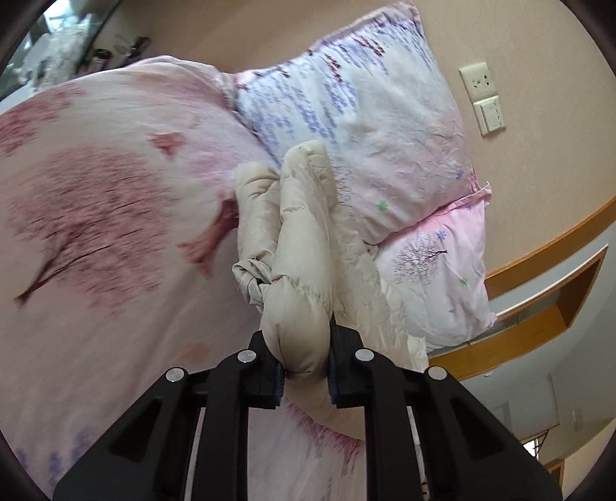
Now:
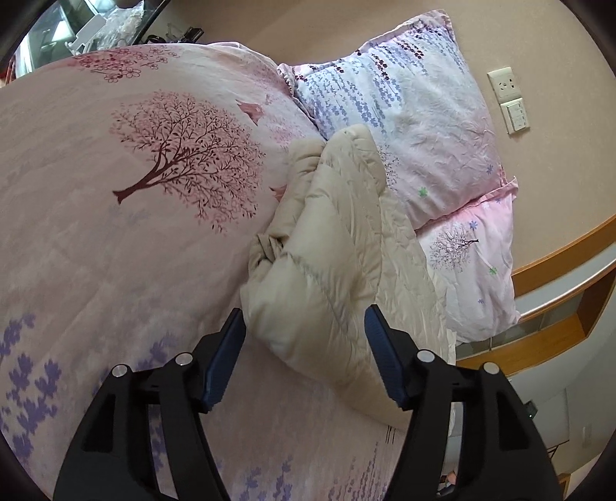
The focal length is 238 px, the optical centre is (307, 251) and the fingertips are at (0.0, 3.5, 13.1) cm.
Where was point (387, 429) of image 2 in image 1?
[344, 457]
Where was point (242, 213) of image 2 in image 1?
[142, 288]
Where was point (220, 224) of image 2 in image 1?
[115, 309]
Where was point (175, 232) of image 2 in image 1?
[73, 328]
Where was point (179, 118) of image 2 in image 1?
[75, 182]
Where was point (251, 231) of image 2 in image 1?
[155, 305]
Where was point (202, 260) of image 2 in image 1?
[103, 352]
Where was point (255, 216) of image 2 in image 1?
[159, 287]
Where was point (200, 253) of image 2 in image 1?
[100, 346]
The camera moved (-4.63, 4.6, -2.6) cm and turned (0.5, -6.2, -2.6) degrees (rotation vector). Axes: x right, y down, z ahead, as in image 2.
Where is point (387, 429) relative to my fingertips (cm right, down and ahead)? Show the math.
Same point in image 1: (344, 457)
Lens distortion: too large to triangulate
Depth by eye ≈ 20.7 cm
Right of the camera ≈ 9.3 cm
Down from the camera ≈ 20.6 cm
Offset = (right, down, depth) − fingertips = (9.3, 20.6, 20.7) − (0.0, 3.5, 13.1) = (9.3, 17.1, 7.6) cm
Between the fingers? no
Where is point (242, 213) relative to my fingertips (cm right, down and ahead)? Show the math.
Same point in image 1: (142, 288)
Lens distortion: too large to triangulate
Depth by eye ≈ 16.0 cm
Right of the camera = (x − centre x) × depth / focal length = (242 − 307) × 16.0 / 238 = -4.4 cm
Down from the camera = (y − centre y) × depth / focal length = (213 − 251) × 16.0 / 238 = -2.6 cm
Offset = (right, down, depth) − fingertips = (-4.4, -2.6, 16.0) − (0.0, 3.5, 13.1) = (-4.4, -6.1, 2.9) cm
Between the fingers? no
